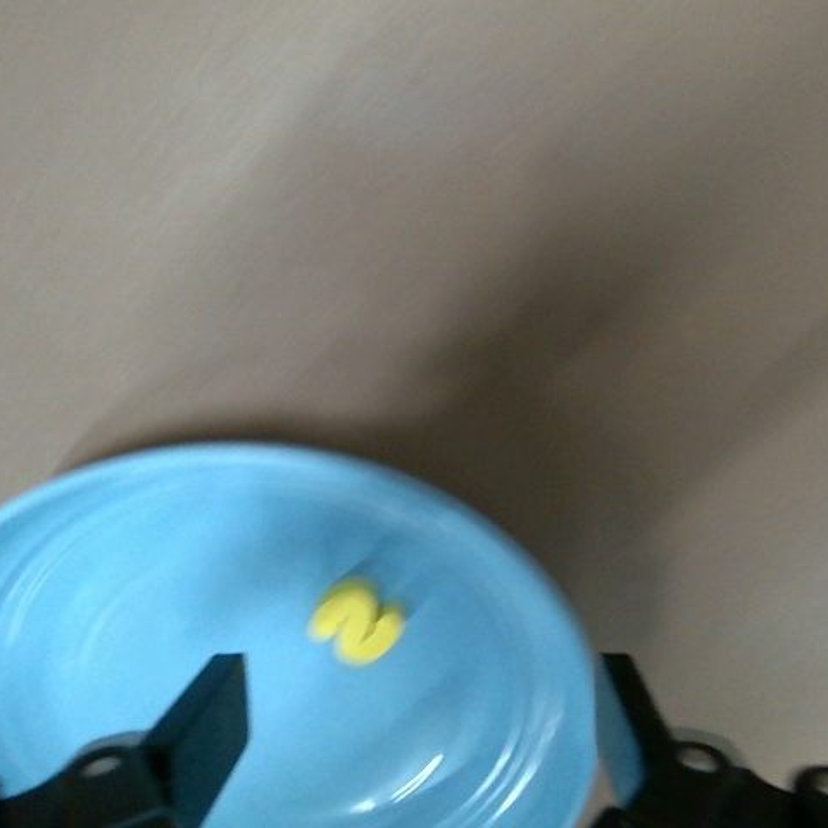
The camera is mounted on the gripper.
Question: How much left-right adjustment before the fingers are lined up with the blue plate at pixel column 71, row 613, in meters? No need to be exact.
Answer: It comes to 0.10 m left.

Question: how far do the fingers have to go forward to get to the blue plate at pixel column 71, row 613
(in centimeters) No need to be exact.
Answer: Roughly 3 cm ahead of the tips.

